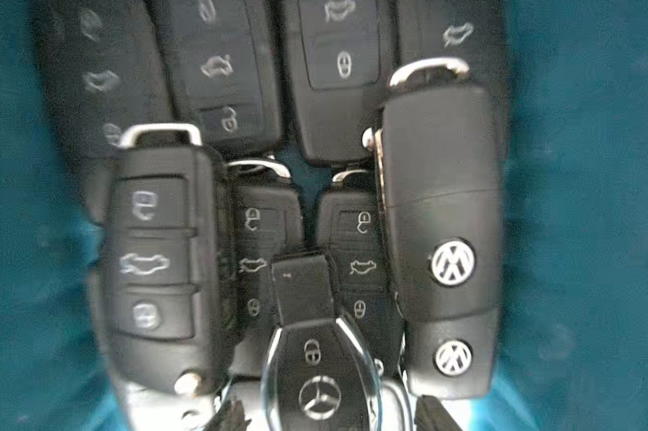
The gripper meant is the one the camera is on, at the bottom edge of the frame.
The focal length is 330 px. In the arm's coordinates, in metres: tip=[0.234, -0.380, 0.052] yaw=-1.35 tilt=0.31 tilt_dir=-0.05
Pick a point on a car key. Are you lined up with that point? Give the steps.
Car key: at (321, 401)
Where the gripper would land: (330, 422)
Gap right in the image ≈ -0.002 m
Gap up in the image ≈ 0.009 m
Image right, in the arm's axes = (cos(yaw), sin(yaw)) = (cos(-1.35), sin(-1.35)) = (0.219, -0.976)
Image up, in the arm's axes = (-sin(yaw), cos(yaw)) = (0.976, 0.219)
Move = gap right × image right + gap up × image up = -0.002 × (0.219, -0.976) + 0.009 × (0.976, 0.219) = (0.008, 0.004) m
New position = tip + move = (0.234, -0.380) + (0.008, 0.004) = (0.242, -0.376) m
Distance to move = √(0.008² + 0.004²) = 0.009 m
Lined up (within 0.02 m)? 0.009 < 0.02, so yes
